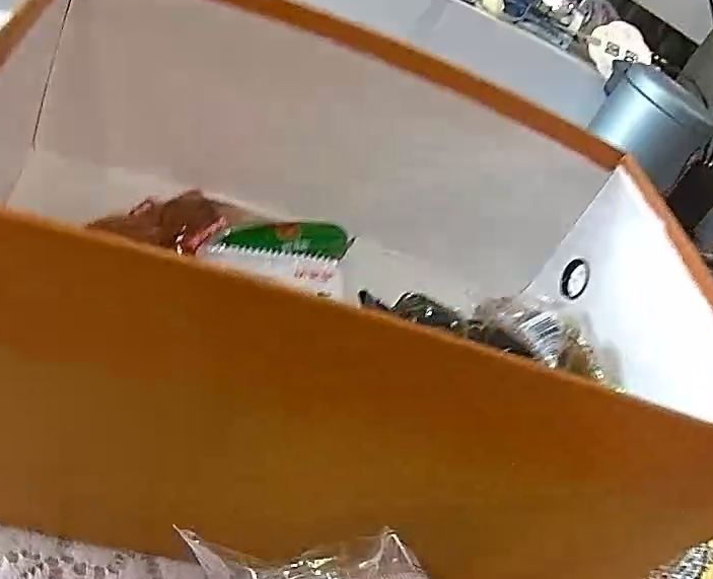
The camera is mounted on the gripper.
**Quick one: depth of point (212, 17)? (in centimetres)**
32.1 cm.

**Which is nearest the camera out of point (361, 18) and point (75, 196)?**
Point (75, 196).

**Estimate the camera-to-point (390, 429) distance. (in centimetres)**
19.2 cm.

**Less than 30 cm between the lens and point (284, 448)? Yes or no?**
Yes.

